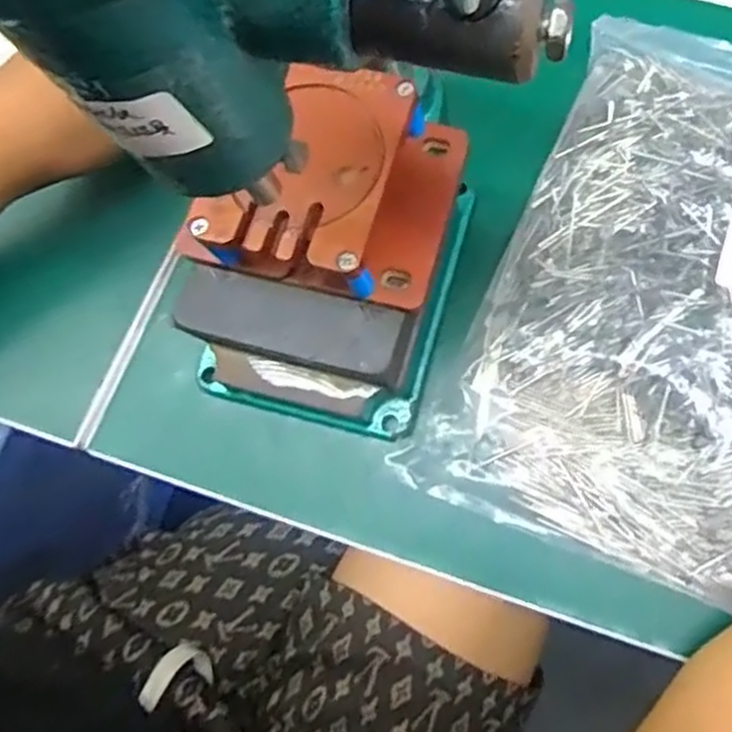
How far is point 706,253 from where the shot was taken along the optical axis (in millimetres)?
314

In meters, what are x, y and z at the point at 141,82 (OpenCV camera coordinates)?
(-0.048, -0.062, 0.162)

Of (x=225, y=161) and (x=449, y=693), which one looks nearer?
(x=225, y=161)

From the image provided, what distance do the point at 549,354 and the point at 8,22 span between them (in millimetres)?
266

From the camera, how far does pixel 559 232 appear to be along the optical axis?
35.1 centimetres

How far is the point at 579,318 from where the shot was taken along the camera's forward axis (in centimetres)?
34.3

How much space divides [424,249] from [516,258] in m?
0.073

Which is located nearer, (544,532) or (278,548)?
(544,532)

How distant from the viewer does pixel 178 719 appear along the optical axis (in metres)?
0.483

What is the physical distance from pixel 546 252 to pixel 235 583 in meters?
0.306

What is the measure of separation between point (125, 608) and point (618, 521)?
1.085ft

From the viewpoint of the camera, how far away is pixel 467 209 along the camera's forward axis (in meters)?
0.378

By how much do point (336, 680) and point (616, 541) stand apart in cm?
20.5

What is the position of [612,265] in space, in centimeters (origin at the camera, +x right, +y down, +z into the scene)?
(11.9, -4.8, 33.6)

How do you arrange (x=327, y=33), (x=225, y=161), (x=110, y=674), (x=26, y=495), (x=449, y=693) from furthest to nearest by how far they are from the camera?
(x=26, y=495) > (x=110, y=674) > (x=449, y=693) > (x=225, y=161) > (x=327, y=33)

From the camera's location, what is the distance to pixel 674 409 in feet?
1.068

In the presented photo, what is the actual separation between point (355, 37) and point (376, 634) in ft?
1.210

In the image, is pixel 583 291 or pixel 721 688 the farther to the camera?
pixel 583 291

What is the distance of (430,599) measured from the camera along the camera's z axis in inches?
18.64

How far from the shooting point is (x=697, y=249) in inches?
12.46

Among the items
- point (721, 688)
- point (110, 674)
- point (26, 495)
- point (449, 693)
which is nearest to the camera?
point (721, 688)

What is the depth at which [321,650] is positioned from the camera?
476 mm

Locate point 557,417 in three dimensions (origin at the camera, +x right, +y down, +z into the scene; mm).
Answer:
(93, 24, 347)
